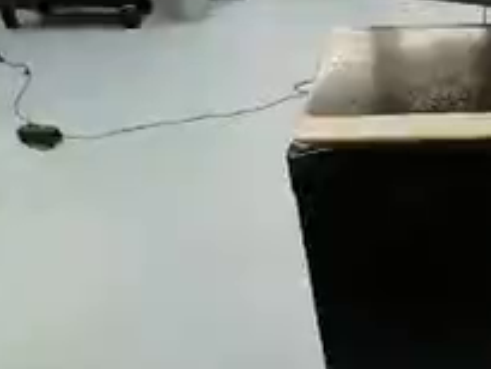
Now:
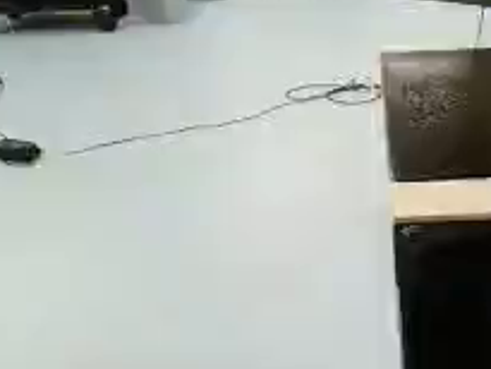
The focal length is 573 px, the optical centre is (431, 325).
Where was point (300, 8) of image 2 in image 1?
[315, 7]
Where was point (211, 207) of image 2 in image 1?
[216, 188]
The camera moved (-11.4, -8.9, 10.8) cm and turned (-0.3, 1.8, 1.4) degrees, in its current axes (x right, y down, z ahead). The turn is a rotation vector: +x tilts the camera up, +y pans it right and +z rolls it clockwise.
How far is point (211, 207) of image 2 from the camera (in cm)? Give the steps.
In image 1: (216, 188)
Lens distortion: small
Corrected for the turn = (216, 188) rotated by (0.3, -1.8, -1.4) degrees = (192, 189)
Parallax in x = 192 - 211 = -19 px
Pixels from centre = 192 - 431 = -239 px
Depth = (focal length * move right - pixels from centre * move ahead) / parallax = (573 * (-11.4) - (-239) * 10.8) / (-19) = (-6532.2 - (-2581.2)) / (-19) = -3951 / (-19) = 207.9 cm
